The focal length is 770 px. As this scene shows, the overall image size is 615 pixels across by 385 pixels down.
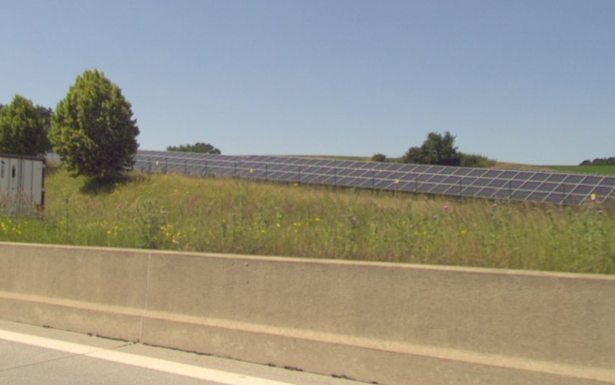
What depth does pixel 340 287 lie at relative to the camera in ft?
21.4

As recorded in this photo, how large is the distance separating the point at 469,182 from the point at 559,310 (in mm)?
49606

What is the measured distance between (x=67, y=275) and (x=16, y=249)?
1.08 m

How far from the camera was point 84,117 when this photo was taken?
1973 inches

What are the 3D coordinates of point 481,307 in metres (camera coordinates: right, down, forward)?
(1.26, 0.82, 5.90)

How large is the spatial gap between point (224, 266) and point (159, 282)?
0.83 meters

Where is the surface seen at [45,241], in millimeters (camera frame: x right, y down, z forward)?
(-3326, 603, 9472)

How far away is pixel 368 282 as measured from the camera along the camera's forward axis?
638 cm

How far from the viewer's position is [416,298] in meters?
6.12

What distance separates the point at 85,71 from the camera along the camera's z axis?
2020 inches

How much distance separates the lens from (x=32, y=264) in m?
8.99

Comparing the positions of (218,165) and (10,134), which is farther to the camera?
(218,165)

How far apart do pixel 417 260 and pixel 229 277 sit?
1.76 meters

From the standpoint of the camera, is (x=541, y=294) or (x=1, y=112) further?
(x=1, y=112)

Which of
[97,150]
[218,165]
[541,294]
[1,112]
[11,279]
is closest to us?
[541,294]

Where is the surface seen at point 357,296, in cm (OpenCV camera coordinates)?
(40, 83, 645)

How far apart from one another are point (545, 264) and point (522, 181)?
48.4 meters

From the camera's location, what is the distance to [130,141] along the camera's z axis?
5243cm

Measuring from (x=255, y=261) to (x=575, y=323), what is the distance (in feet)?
9.08

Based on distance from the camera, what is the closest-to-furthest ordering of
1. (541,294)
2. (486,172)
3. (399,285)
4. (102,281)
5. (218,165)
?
(541,294)
(399,285)
(102,281)
(486,172)
(218,165)

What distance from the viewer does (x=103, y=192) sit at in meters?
50.6

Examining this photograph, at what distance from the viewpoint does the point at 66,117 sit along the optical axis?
5088 centimetres

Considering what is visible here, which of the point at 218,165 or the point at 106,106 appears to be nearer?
the point at 106,106
